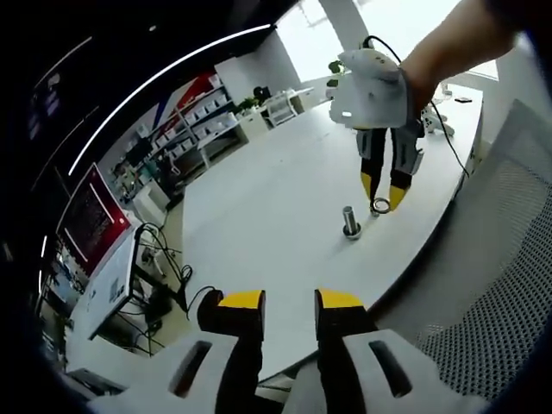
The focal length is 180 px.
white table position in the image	(276,181)
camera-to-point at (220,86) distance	424.1 centimetres.
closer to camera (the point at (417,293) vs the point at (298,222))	The point at (417,293).
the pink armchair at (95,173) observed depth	Pink armchair not visible.
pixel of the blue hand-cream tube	Blue hand-cream tube not visible.
